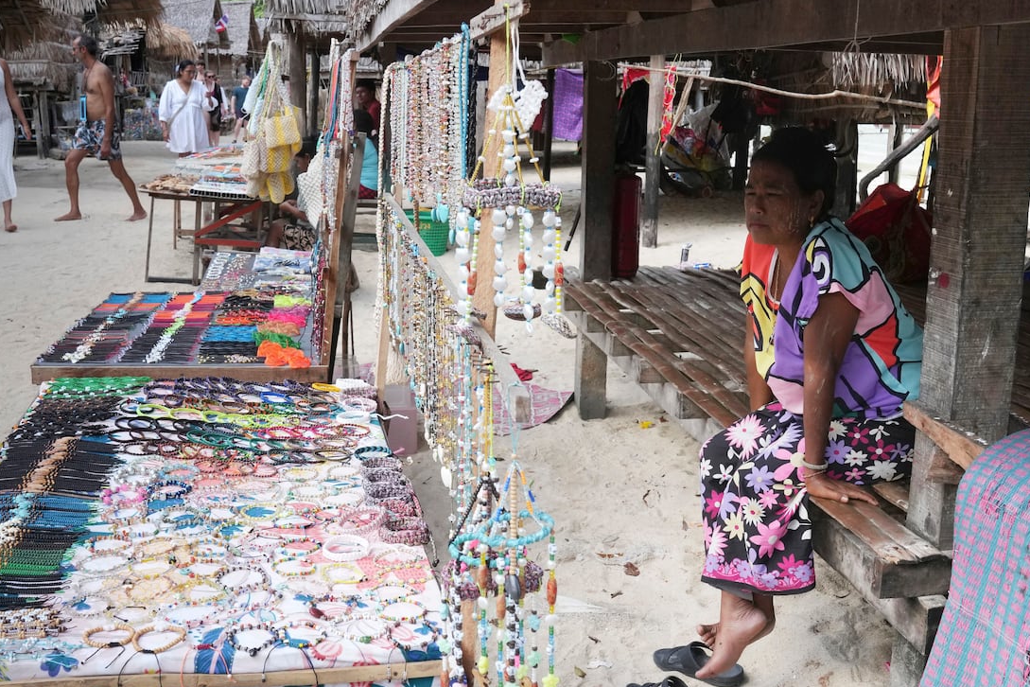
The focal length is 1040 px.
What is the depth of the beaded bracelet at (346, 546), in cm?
248.6
